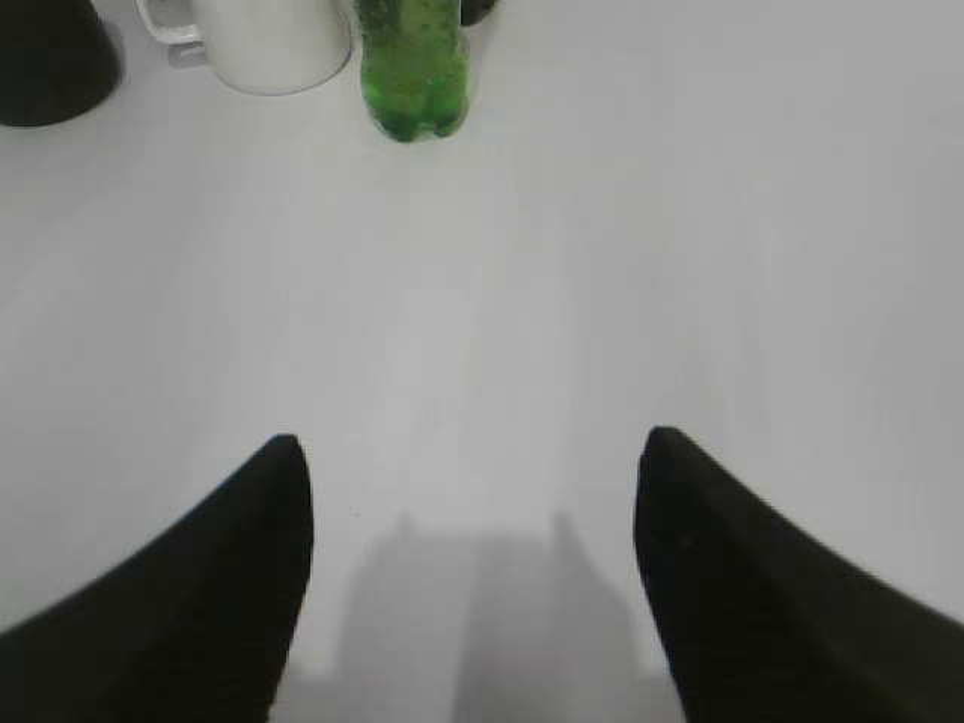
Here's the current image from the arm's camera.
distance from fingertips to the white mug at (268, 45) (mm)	359
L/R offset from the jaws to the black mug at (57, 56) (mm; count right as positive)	-212
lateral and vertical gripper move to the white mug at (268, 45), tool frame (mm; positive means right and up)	[-108, 48]
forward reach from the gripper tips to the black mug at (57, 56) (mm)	319
